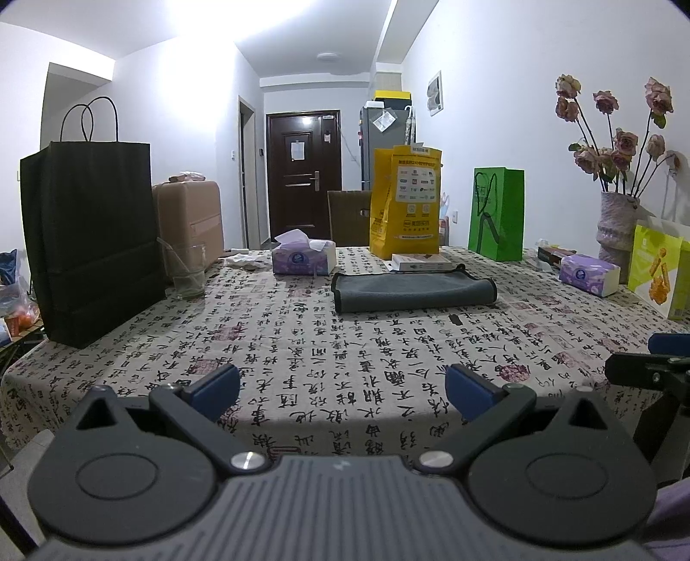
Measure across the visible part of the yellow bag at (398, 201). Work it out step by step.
Actual span ≈ 19.3 cm
Edge pixels: (371, 201), (439, 203)
Apparent span = √((439 - 371)² + (203 - 201)²) = 68 px
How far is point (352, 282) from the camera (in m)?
0.649
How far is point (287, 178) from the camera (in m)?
4.851
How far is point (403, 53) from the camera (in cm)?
302.0
